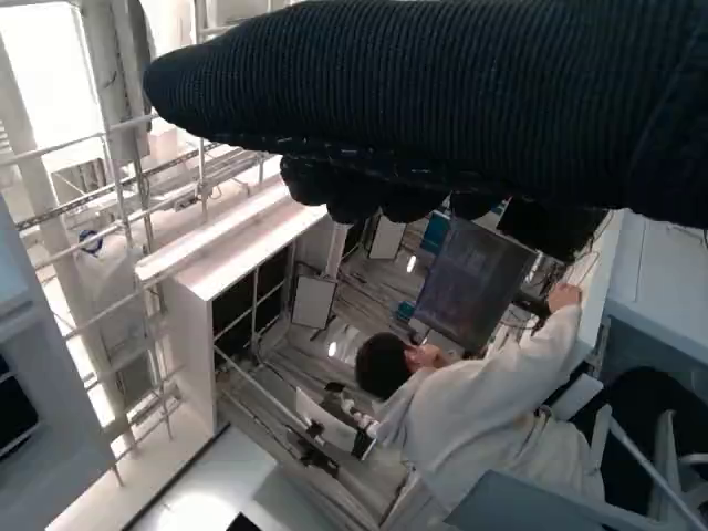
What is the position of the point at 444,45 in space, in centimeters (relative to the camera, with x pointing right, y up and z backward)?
(1.2, 2.9, -6.0)

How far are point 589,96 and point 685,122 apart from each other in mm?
10

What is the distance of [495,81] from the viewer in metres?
0.058

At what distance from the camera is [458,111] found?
0.061 m

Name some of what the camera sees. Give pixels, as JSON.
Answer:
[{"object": "person", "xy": [476, 404]}]

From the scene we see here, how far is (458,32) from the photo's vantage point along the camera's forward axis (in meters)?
0.059

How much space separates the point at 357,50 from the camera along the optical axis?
64 mm

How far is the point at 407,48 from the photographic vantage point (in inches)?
2.42

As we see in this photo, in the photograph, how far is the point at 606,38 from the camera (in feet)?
0.168

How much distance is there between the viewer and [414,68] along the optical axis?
0.062 metres

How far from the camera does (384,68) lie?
63 millimetres

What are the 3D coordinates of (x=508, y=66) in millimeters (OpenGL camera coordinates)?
(20, 25, -57)
